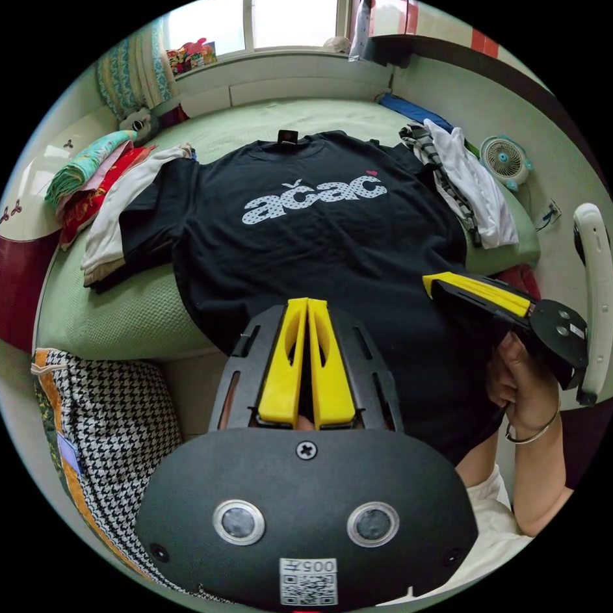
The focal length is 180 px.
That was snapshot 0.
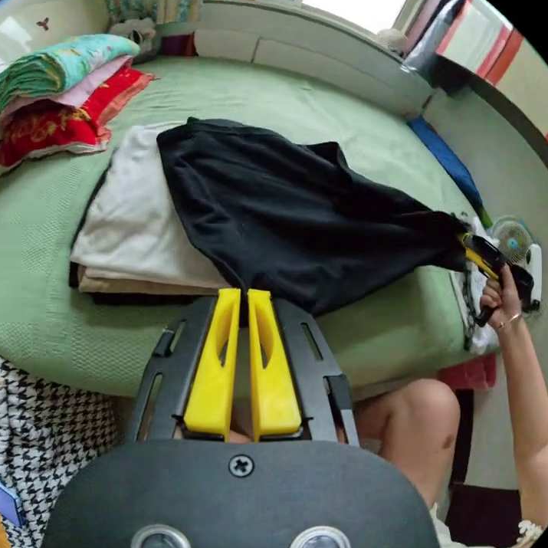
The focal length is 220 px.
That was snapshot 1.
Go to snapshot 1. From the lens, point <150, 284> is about 27 cm away.
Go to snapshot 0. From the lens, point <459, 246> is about 30 cm away.
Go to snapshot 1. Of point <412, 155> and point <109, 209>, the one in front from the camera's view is point <109, 209>.
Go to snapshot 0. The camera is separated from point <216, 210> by 33 cm.
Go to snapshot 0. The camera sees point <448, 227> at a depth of 30 cm.
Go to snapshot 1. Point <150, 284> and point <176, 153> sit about 22 cm from each other.
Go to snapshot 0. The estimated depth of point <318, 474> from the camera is 4 cm.
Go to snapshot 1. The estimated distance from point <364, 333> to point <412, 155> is 108 cm.
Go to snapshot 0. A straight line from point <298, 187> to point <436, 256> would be 31 cm long.
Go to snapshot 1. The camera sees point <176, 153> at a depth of 30 cm.
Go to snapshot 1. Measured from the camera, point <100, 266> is 23 cm away.
